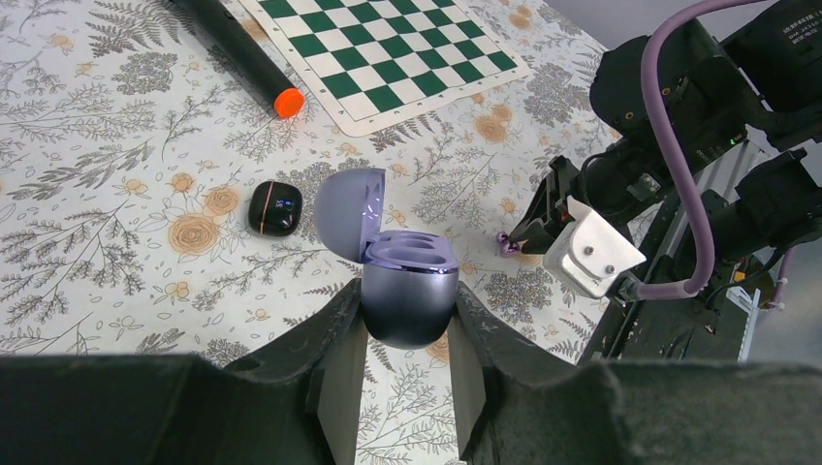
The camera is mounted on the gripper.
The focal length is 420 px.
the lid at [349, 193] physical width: 1.8 cm
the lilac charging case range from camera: 11.0 cm
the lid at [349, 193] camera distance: 10.9 cm
